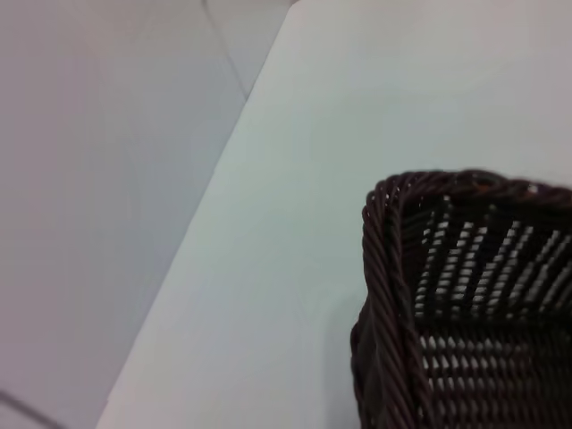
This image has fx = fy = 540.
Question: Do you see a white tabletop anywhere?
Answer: Yep

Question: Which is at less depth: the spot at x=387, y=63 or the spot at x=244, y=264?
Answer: The spot at x=244, y=264

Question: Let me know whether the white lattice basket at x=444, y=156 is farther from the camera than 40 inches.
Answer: White lattice basket not found

